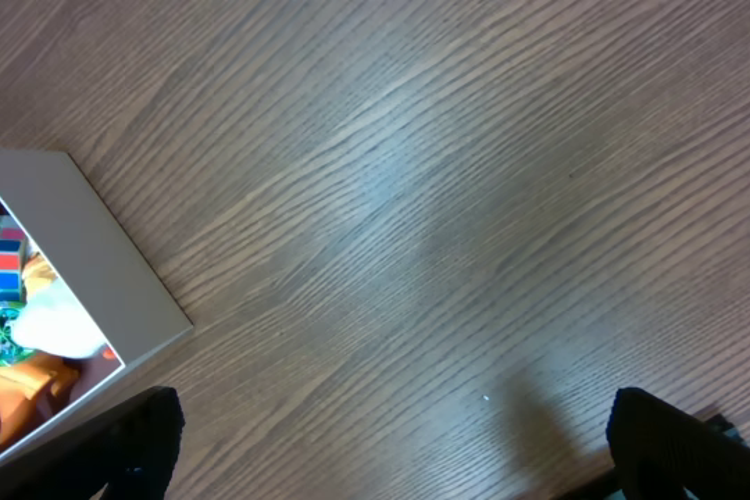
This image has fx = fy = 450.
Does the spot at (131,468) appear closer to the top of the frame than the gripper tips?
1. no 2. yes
1.

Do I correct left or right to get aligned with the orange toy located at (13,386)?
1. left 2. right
1.

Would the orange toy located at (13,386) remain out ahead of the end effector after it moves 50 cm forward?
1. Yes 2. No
2.

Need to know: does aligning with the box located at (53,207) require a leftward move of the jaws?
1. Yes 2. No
1.

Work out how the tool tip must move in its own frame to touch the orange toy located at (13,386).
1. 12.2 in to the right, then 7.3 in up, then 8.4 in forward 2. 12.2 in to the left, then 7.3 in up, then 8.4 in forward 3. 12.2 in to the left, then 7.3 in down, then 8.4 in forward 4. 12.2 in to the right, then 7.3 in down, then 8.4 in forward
3.

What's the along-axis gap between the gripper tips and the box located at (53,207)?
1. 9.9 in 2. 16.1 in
1.

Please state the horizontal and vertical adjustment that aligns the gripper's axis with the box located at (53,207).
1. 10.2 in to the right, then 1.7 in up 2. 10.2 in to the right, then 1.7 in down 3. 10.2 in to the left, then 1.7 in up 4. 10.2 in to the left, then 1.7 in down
4.

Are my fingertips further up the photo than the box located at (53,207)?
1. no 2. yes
1.

